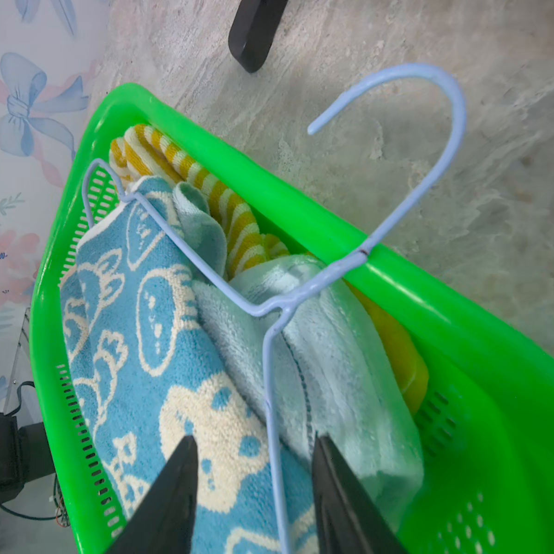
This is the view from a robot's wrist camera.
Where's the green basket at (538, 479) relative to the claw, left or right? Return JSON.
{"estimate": "right"}
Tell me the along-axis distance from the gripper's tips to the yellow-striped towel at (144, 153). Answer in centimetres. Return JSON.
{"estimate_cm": 17.7}
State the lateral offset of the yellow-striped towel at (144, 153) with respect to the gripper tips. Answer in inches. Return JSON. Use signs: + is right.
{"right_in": -3.5}
